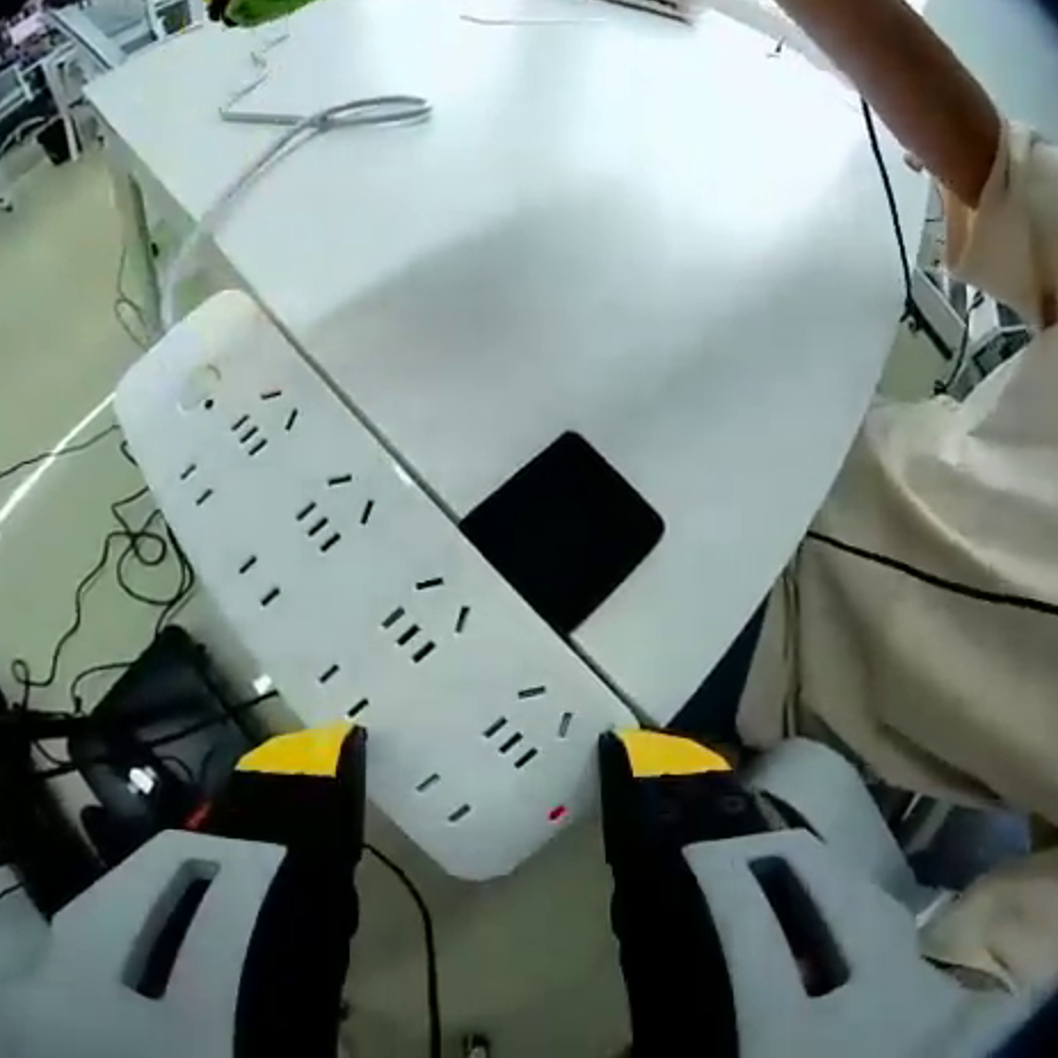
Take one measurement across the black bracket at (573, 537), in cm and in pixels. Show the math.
Actual span ~ 5.0 cm
Edges: (515, 475), (618, 585)
Apparent span = sqrt((618 - 515)**2 + (585 - 475)**2) = 151 px
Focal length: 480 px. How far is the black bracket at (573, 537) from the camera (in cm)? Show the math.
Distance from the camera = focal length * actual span / apparent span = 480 * 5.0 / 151 = 15.9 cm
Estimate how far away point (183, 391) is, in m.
0.15
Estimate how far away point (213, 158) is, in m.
0.23
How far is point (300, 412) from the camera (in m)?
0.15
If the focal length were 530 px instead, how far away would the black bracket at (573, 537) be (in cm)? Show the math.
Distance from the camera = focal length * actual span / apparent span = 530 * 5.0 / 151 = 17.5 cm
